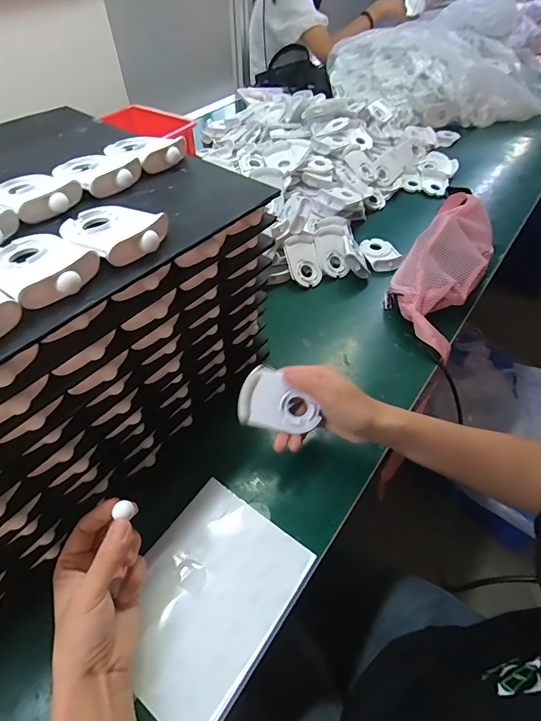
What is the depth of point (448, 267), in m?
0.585
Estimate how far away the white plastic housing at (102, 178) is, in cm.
36.5
